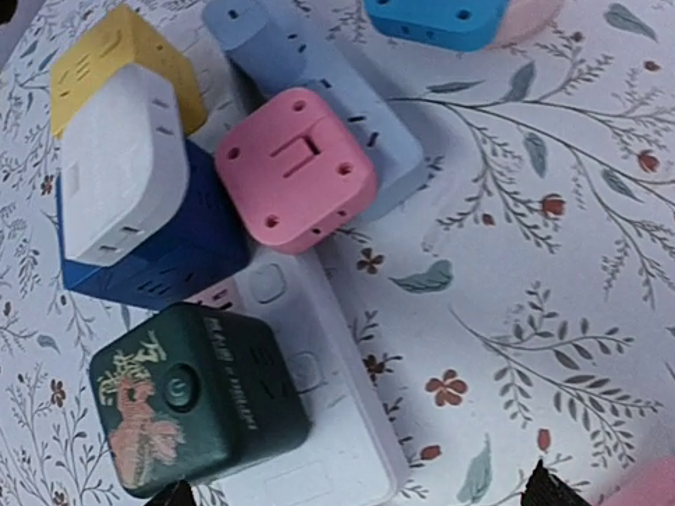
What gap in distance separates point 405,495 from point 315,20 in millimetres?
266

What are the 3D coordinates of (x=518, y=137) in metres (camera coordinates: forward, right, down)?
(0.210, 0.085, -0.055)

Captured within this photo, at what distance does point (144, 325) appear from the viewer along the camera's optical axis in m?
0.151

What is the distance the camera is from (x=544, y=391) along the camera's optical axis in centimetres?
18.1

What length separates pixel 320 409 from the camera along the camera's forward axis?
0.182 m

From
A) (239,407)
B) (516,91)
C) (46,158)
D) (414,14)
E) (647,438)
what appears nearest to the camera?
(239,407)

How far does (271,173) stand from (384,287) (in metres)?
0.072

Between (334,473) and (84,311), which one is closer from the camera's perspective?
(334,473)

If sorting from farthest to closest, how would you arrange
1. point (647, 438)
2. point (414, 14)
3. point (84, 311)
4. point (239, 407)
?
point (84, 311)
point (414, 14)
point (647, 438)
point (239, 407)

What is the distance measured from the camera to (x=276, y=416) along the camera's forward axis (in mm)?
158

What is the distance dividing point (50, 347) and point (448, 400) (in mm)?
267

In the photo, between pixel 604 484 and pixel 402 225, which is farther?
pixel 402 225

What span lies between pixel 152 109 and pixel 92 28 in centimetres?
12.0

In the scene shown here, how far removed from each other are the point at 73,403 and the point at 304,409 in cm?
18.7

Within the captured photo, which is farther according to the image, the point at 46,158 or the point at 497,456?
the point at 46,158

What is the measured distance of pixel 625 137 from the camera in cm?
19.1

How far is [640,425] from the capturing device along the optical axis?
0.162 metres

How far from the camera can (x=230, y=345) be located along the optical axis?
6.13 inches

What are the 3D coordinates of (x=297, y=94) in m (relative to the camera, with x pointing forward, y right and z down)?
(0.204, -0.018, -0.071)

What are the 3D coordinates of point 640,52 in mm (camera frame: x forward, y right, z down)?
(196, 155, -105)

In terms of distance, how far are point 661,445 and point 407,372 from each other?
4.68 inches

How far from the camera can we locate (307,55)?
23.0cm

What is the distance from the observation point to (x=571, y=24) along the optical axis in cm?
21.2
